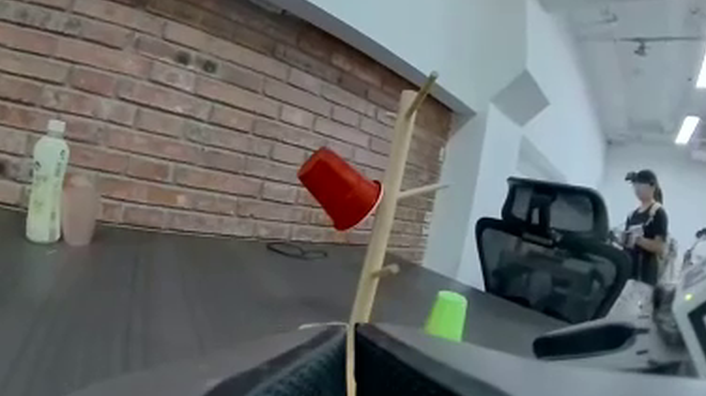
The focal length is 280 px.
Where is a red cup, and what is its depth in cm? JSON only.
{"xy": [335, 184], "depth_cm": 28.6}
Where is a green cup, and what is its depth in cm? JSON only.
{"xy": [447, 316], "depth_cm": 39.6}
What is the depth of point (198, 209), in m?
0.706
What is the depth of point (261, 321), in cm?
37.3
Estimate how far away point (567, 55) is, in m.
2.188
